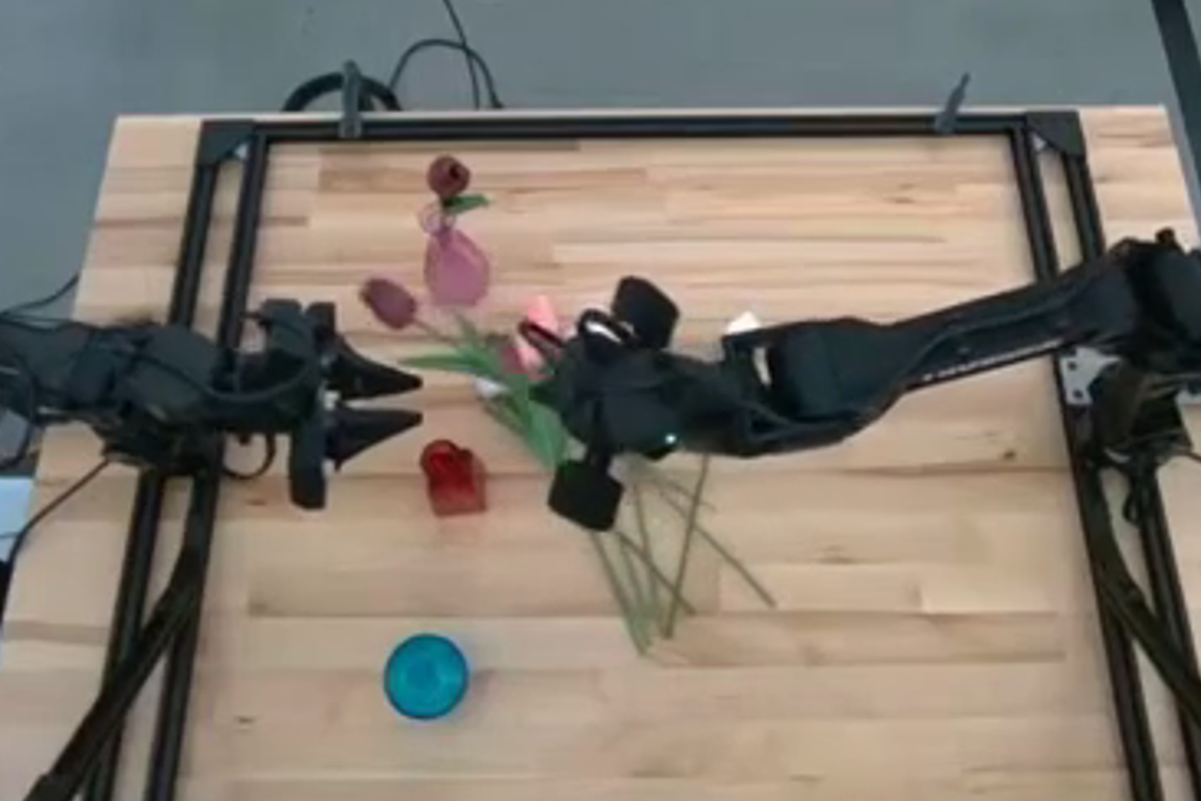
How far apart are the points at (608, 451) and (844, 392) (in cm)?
19.2
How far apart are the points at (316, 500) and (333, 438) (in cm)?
4.8
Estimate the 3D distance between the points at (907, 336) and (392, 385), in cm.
44.4
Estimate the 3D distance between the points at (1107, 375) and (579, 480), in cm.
49.1
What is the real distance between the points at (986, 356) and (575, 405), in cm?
26.8
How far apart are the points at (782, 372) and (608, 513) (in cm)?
17.6
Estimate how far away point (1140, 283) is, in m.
0.701
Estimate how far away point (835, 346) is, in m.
0.674
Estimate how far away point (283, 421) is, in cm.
83.0
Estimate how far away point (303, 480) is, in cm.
78.1
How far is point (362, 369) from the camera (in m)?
0.879
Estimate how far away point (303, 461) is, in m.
0.774
